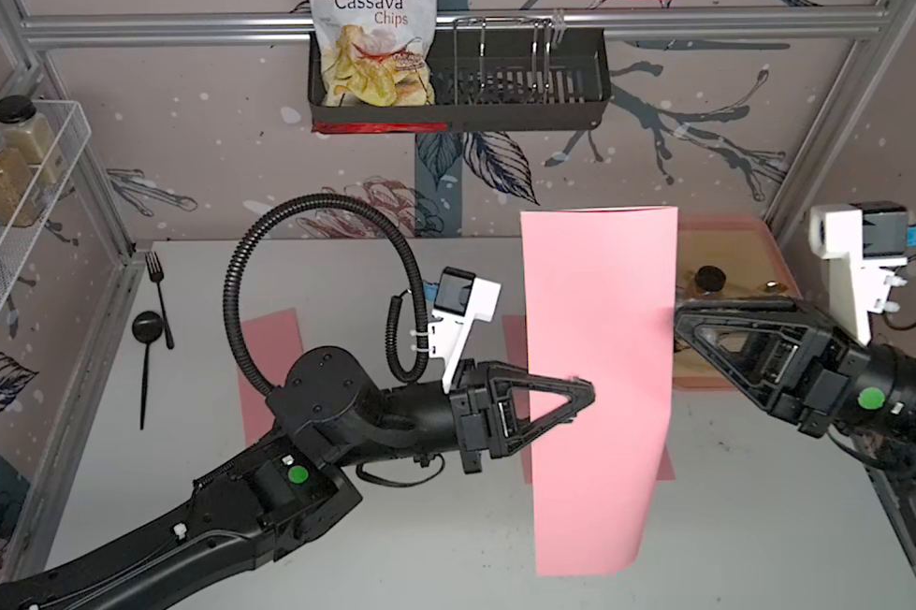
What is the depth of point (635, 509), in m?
0.540
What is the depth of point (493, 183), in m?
1.209
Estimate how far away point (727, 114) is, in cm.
112.0
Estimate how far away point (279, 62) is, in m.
1.027
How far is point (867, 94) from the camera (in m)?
1.013
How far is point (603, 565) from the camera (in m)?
0.547
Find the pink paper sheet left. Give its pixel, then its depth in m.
(266, 341), 1.103 m
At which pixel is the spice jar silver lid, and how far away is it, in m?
(2, 179), 0.766 m
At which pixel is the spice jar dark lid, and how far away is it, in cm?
(30, 138), 82.3 cm
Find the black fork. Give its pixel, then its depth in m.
(157, 273), 1.194 m
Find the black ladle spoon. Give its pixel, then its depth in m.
(148, 327), 1.109 m
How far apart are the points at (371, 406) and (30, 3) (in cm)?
82.7
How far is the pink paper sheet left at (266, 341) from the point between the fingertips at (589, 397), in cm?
69.2
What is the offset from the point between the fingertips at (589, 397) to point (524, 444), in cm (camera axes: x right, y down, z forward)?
-5.1, 3.6, -0.4
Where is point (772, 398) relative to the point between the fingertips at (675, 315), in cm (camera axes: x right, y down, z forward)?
5.1, 5.3, -3.2
